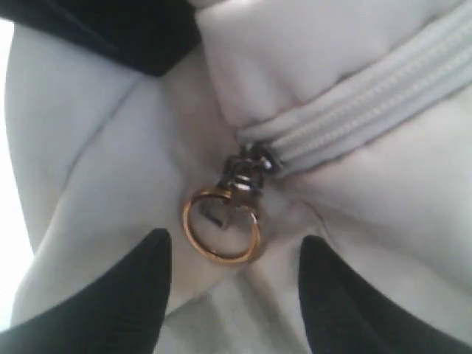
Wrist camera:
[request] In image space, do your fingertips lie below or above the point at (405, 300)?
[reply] above
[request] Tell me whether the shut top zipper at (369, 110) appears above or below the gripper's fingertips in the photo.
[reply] above
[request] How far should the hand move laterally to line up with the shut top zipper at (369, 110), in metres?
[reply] 0.034 to the right
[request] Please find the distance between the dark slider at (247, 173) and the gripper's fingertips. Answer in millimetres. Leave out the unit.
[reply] 34
